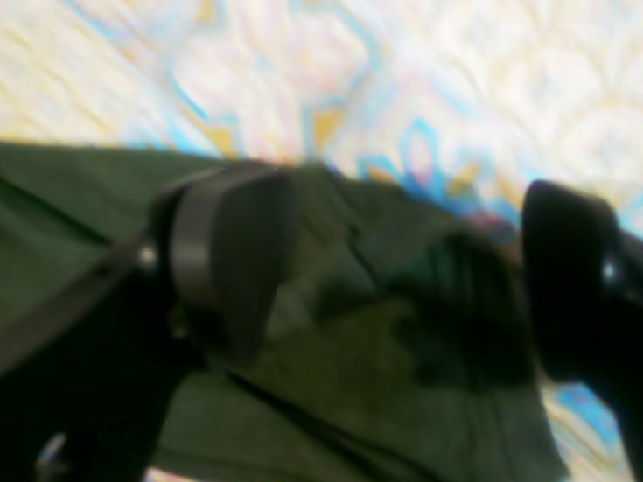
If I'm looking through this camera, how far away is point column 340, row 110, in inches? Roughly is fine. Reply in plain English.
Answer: In this image, the depth of point column 340, row 110 is roughly 7 inches.
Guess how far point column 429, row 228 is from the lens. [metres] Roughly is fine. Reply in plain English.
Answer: The distance between the lens and point column 429, row 228 is 0.17 metres.
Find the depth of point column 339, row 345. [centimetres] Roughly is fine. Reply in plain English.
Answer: The distance from the camera to point column 339, row 345 is 20 centimetres.
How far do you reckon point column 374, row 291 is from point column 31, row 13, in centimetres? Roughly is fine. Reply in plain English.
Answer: Taking depth into account, point column 374, row 291 and point column 31, row 13 are 20 centimetres apart.
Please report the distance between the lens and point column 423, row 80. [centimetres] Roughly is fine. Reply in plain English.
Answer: Measured from the camera, point column 423, row 80 is 16 centimetres away.
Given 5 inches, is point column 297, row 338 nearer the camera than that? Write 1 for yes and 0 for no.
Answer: 0
